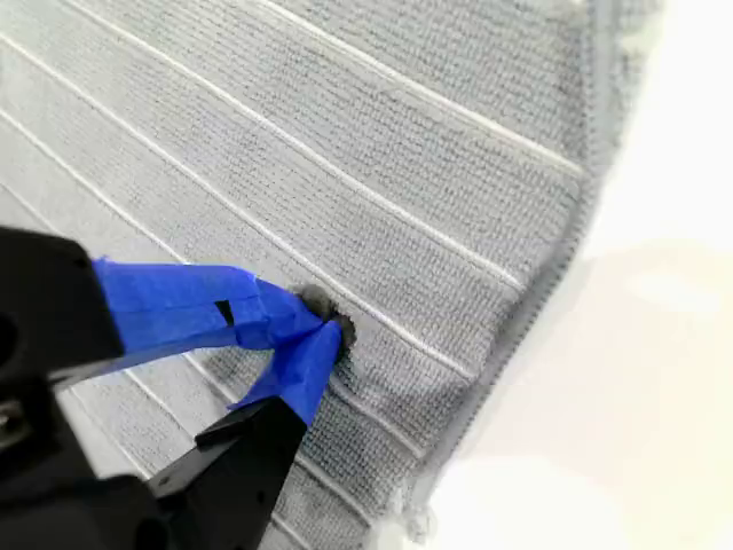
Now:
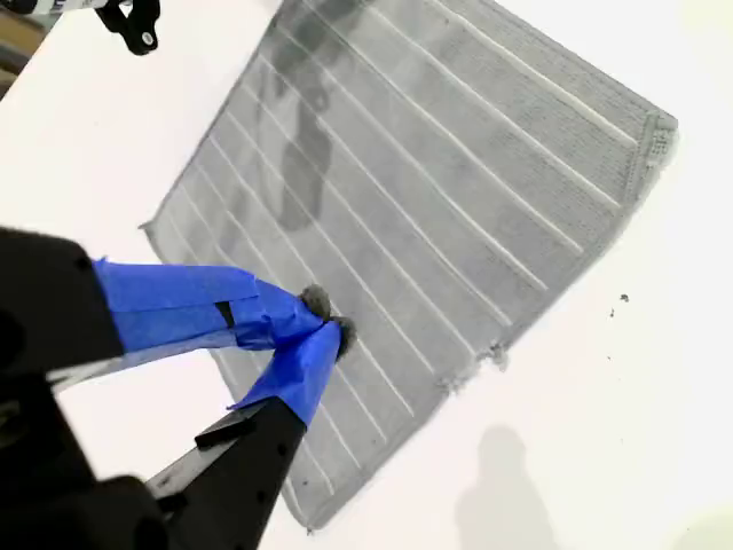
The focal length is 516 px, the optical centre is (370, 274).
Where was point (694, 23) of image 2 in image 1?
out of view
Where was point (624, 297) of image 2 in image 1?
out of view
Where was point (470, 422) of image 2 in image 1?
out of view
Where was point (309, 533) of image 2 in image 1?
out of view
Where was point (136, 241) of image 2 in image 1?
out of view
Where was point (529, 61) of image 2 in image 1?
out of view
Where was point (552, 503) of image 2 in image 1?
out of view
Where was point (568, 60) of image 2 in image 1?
out of view
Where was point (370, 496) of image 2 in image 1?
out of view
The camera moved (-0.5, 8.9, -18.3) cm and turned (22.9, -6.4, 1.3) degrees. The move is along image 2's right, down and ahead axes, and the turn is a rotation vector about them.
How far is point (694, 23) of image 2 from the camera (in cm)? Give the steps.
Match in image 1: out of view, so can't triangulate
Depth ≈ 19.8 cm
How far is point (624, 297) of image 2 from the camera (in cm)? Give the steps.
Match in image 1: out of view, so can't triangulate
Depth ≈ 19.9 cm
